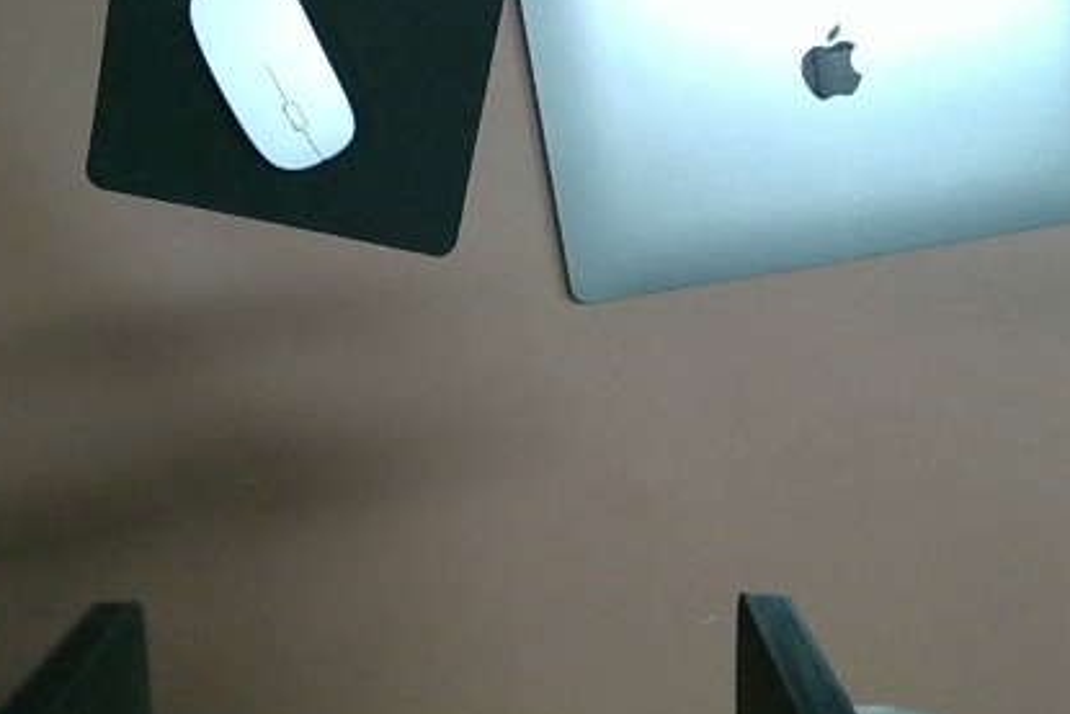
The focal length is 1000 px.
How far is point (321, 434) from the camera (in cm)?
56.8
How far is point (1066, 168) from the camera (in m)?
0.525
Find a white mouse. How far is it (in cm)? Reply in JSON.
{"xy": [287, 101], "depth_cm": 51.6}
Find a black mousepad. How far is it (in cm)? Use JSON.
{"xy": [403, 11], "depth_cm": 52.7}
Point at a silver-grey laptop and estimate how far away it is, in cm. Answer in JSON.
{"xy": [839, 52], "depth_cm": 51.8}
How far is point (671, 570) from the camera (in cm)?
57.4
